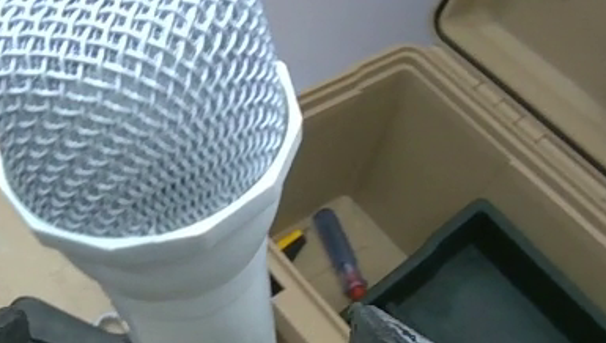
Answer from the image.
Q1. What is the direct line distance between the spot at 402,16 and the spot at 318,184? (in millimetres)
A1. 180mm

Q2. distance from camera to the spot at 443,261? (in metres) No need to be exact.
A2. 0.54m

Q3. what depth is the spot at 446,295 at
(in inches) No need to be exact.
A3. 21in

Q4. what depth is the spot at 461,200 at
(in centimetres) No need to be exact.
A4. 56cm

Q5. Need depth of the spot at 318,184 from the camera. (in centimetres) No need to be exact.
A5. 59cm

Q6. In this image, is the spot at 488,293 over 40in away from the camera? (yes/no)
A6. no

